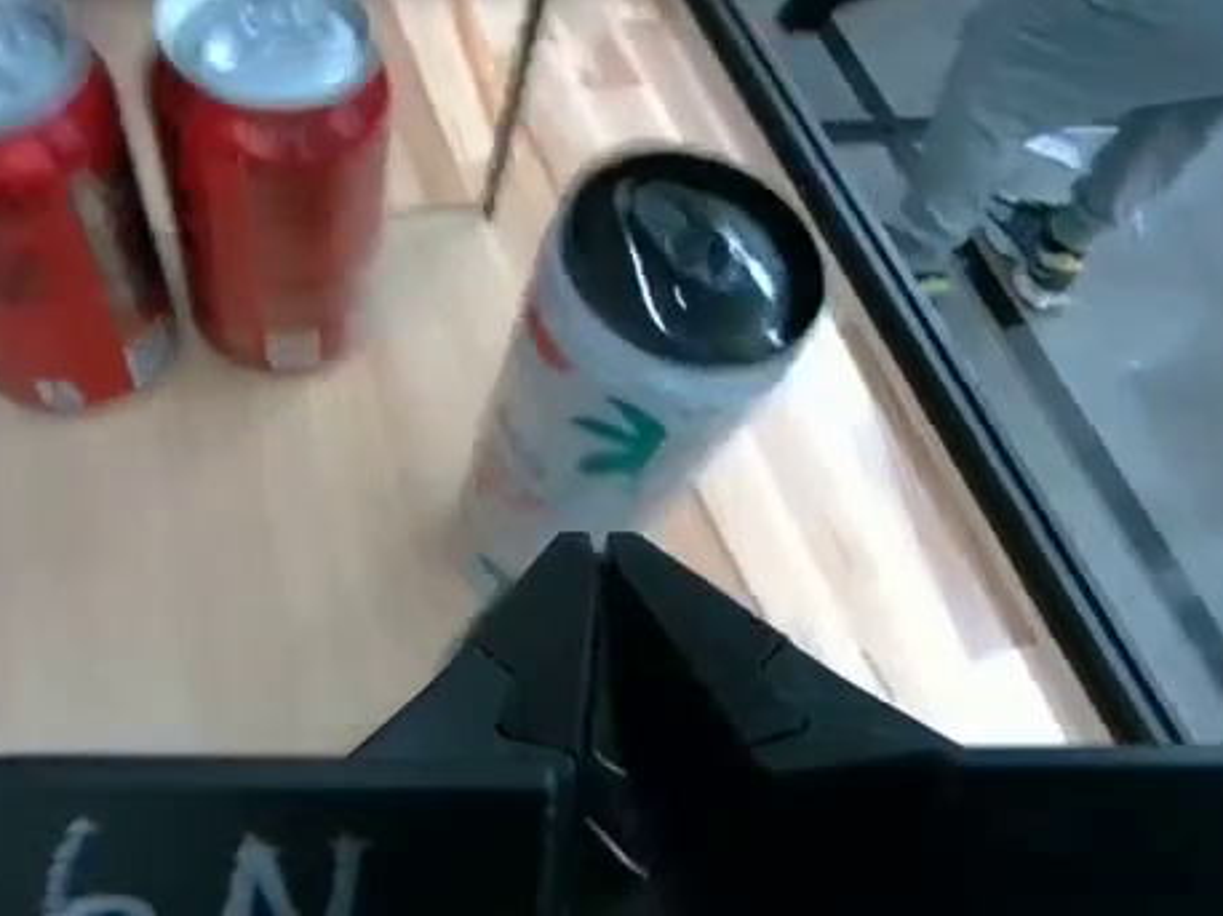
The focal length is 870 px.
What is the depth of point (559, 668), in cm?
7.0
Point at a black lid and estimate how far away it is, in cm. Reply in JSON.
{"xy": [687, 249], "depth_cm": 16.9}
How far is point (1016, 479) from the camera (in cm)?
39.3
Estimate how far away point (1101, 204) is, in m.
1.56
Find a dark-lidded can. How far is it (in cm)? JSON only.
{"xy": [671, 316], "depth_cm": 16.2}
